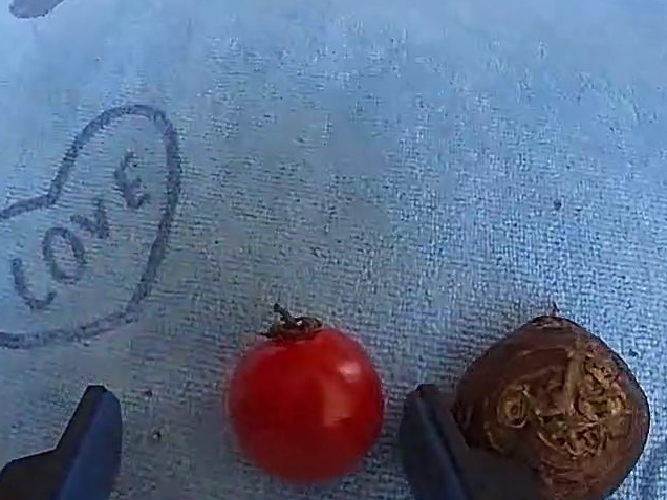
When the dark fruit seen at <552, 396> is pulled away from the tomato seen at <306, 396>, which side of the dark fruit seen at <552, 396> goes last, left or right?
A. left
B. right
=> A.
A gripper sweeps horizontally across the image from the left edge to the right edge. Which does it pass first, the tomato seen at <306, 396> or the dark fruit seen at <552, 396>?
A. the tomato
B. the dark fruit
=> A.
